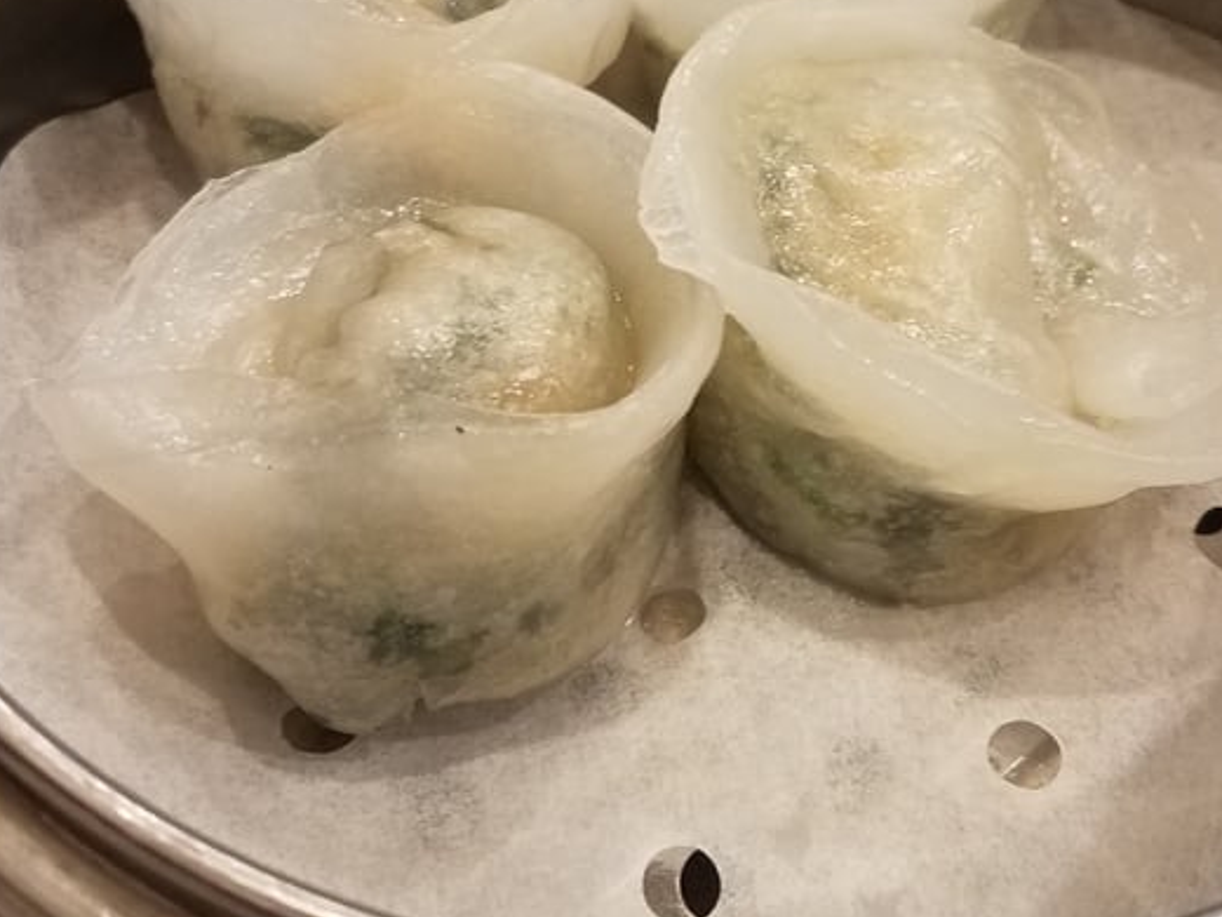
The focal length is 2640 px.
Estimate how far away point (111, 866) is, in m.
0.20
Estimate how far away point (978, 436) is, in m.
0.23
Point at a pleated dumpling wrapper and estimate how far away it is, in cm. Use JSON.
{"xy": [407, 398], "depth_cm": 22.2}
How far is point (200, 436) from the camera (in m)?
0.22
